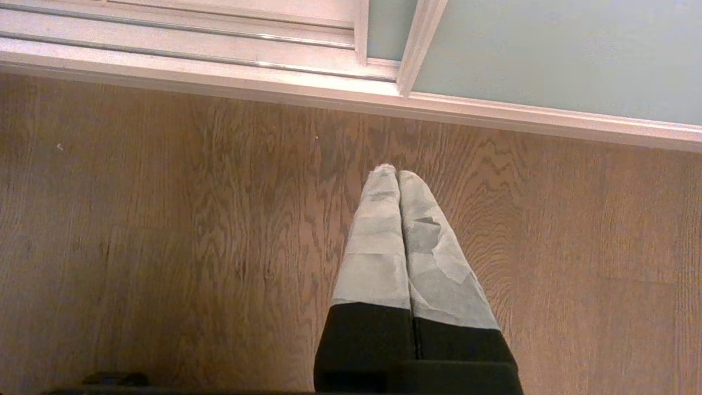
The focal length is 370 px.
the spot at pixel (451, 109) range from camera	20.7 in
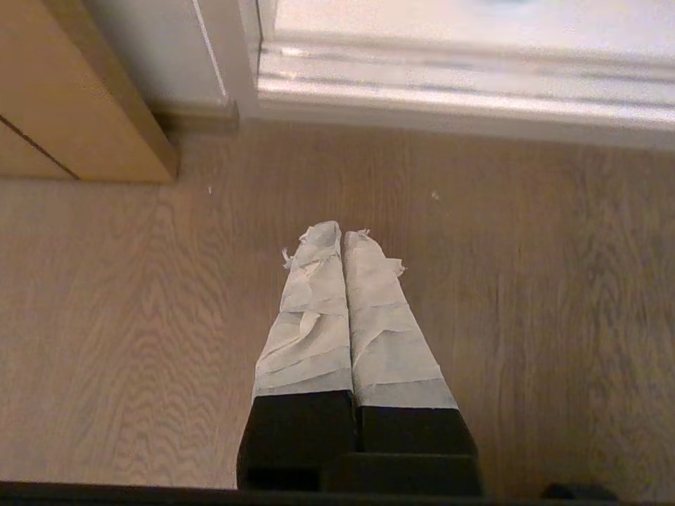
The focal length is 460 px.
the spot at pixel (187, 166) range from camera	27.4 in
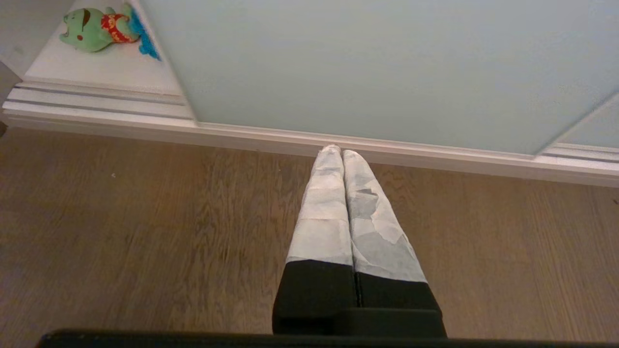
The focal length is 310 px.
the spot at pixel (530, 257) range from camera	27.8 in
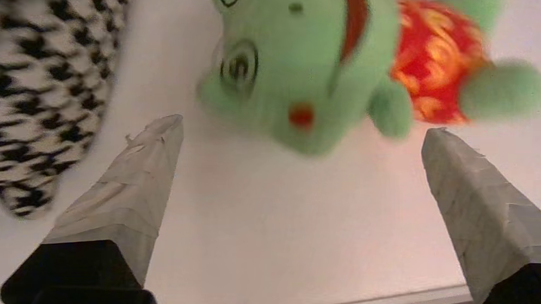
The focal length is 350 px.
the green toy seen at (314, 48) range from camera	6.6 in
